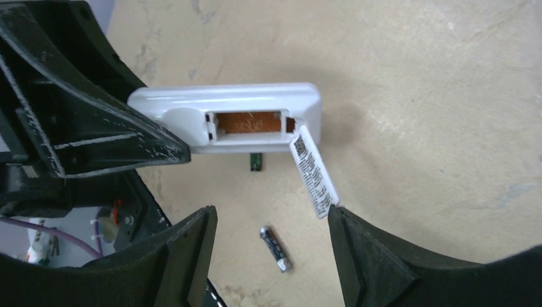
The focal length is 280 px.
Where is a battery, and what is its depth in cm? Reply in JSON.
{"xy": [268, 236], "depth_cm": 24.6}
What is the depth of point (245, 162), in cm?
28.1
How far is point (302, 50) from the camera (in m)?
0.245
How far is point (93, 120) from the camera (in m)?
0.174
